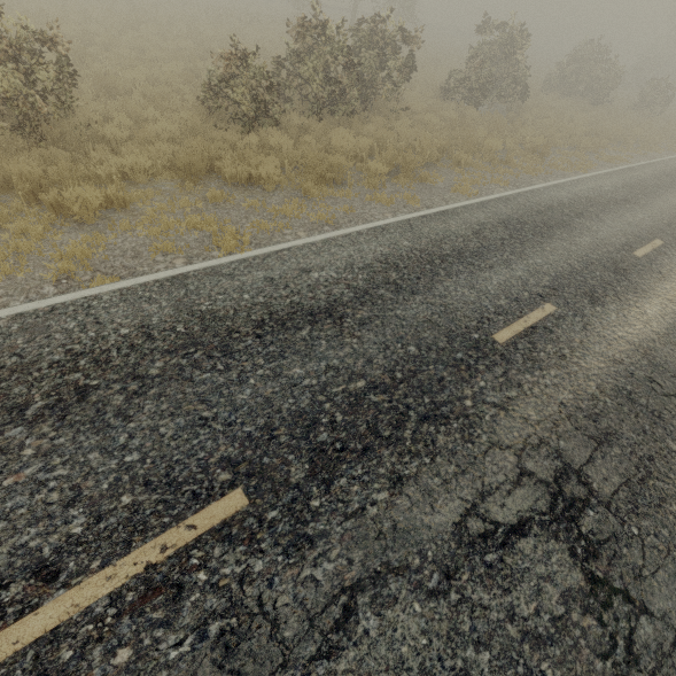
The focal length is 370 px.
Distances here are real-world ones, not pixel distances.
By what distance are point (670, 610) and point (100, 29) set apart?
80.3 feet

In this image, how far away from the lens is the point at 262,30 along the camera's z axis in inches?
915

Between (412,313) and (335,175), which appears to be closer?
(412,313)

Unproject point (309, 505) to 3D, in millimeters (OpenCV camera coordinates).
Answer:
(-257, 1534, 3318)

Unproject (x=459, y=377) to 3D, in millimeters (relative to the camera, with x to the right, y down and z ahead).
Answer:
(1602, 519, 4751)

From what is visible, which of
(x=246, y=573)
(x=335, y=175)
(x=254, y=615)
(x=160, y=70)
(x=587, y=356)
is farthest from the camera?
(x=160, y=70)

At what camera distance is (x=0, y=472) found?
3.18 metres

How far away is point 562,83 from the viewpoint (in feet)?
85.2

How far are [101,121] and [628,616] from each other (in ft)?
42.2

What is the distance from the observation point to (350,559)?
3.05m

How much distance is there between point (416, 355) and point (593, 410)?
96.1 inches

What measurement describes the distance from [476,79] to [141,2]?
20.2 m

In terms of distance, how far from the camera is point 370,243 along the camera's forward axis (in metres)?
7.04

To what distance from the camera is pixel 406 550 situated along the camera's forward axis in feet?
10.4

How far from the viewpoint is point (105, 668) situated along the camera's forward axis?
240cm

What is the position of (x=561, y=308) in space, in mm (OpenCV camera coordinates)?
(3922, -512, 6308)

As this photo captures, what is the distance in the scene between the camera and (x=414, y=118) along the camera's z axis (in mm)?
14275

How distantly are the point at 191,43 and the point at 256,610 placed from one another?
74.3 feet

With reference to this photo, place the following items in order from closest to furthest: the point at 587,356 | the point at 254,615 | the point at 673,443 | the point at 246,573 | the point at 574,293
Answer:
1. the point at 254,615
2. the point at 246,573
3. the point at 673,443
4. the point at 587,356
5. the point at 574,293

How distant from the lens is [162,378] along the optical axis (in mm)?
4109

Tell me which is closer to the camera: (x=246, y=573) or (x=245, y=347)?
(x=246, y=573)

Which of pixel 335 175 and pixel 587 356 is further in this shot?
pixel 335 175
